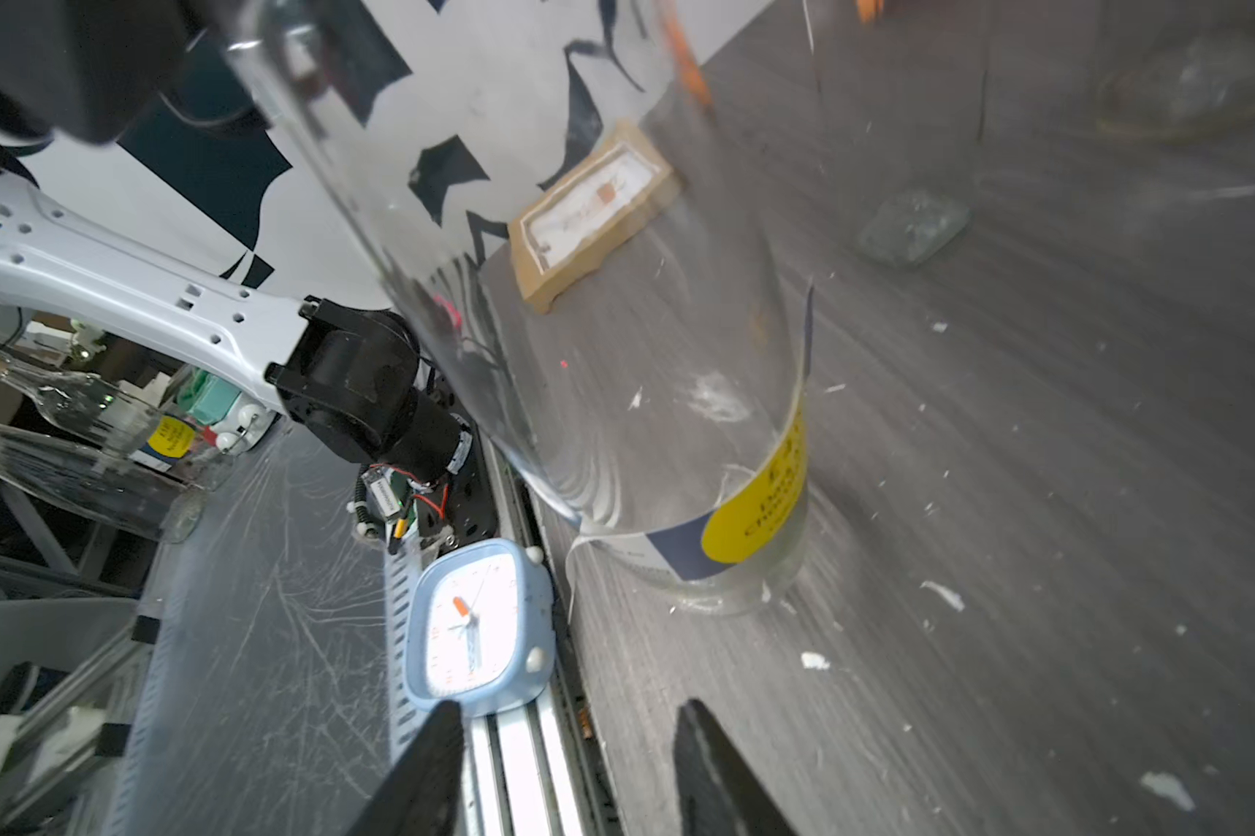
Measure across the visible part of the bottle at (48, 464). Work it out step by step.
Physical span ≈ 7.7 cm
Edge pixels: (38, 497), (58, 438)
Apparent span = √((58 - 38)² + (497 - 438)²) = 62 px
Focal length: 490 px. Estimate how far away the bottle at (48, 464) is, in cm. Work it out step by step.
Distance from the camera = focal length × physical span / apparent span = 490 × 7.7 / 62 = 60.9 cm
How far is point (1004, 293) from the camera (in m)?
0.248
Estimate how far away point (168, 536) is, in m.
0.691
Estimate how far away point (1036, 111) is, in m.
0.283
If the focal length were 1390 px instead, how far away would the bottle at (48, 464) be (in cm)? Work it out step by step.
Distance from the camera = focal length × physical span / apparent span = 1390 × 7.7 / 62 = 172.6 cm
